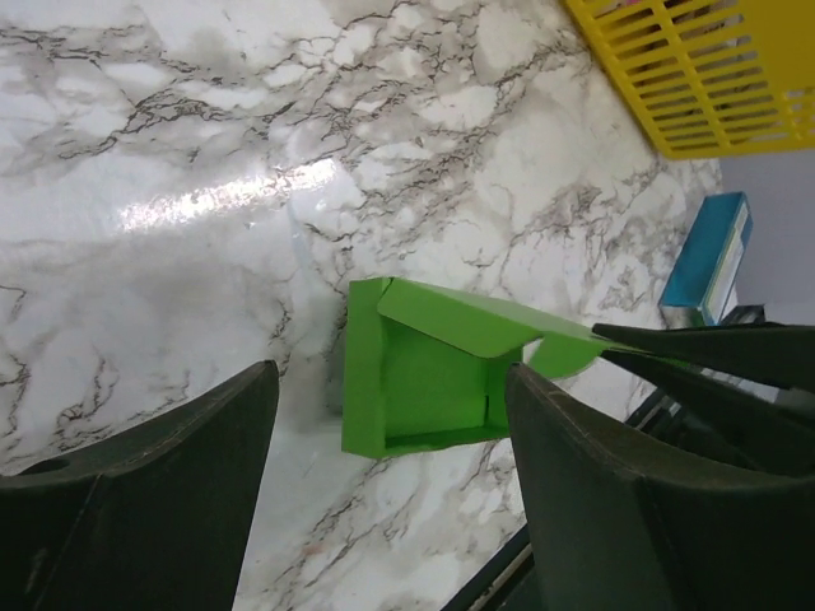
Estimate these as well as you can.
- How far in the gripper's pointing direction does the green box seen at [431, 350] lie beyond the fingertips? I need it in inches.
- 3.2 inches
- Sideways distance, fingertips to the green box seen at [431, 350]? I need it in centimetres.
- 1.8 centimetres right
